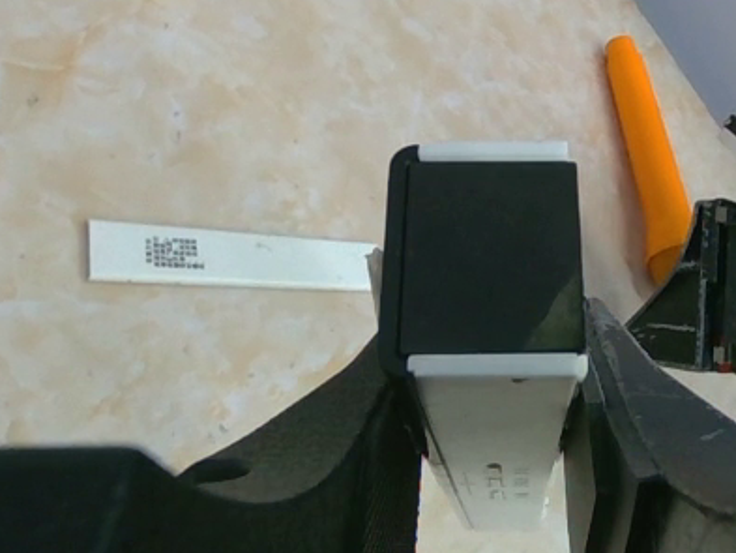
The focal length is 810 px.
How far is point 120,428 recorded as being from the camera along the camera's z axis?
1.193 ft

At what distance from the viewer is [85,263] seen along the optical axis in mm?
381

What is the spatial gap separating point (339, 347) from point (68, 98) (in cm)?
17.7

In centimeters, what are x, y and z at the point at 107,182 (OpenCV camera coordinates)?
(-11.9, -4.5, 40.0)

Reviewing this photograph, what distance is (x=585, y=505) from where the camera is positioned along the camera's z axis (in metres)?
0.111

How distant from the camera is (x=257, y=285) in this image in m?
0.419

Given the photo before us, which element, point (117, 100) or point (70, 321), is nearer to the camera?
point (70, 321)

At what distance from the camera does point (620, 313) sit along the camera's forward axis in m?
0.554

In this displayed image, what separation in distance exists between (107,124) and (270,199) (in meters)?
0.086

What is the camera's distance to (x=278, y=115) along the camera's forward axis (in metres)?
0.464

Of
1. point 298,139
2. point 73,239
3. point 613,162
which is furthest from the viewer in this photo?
point 613,162

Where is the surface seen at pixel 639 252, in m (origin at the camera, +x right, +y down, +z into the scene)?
(0.205, -0.018, 0.590)

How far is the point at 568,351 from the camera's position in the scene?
8.9 centimetres

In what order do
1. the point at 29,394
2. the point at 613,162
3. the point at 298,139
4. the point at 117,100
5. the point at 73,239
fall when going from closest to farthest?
the point at 29,394, the point at 73,239, the point at 117,100, the point at 298,139, the point at 613,162

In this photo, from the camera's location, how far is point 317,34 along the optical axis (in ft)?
1.648

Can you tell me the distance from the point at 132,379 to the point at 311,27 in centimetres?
24.5

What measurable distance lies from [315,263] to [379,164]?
0.085 meters

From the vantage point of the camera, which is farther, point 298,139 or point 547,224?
point 298,139

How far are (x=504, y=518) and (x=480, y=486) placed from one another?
0.029 meters

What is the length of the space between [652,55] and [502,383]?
703 mm

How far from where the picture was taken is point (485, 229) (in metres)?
0.094

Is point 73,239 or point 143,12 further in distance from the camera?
point 143,12

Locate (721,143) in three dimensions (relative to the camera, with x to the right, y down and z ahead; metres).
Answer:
(0.336, -0.126, 0.722)
